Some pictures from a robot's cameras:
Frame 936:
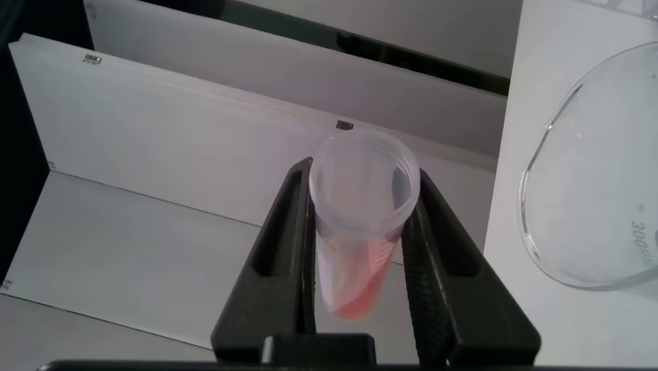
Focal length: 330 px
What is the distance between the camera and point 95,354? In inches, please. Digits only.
38.2
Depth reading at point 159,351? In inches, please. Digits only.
39.6
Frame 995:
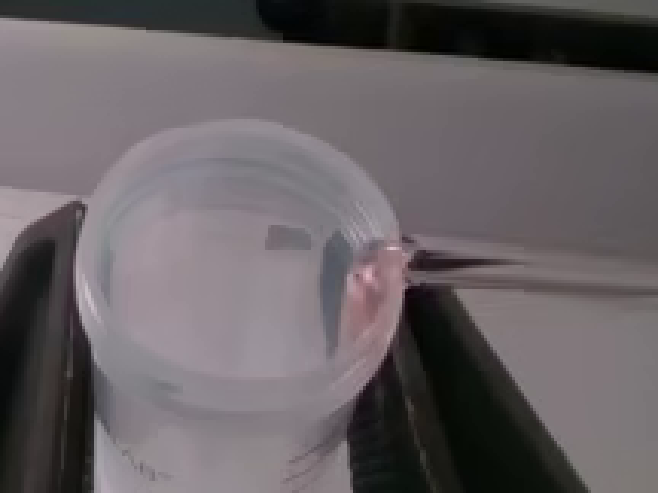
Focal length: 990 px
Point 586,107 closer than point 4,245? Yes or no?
No.
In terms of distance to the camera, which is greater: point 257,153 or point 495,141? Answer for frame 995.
point 495,141
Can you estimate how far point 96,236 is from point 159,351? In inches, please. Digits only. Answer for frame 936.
16.5
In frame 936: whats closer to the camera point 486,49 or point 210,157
point 210,157
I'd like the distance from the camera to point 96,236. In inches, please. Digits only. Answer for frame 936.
42.3
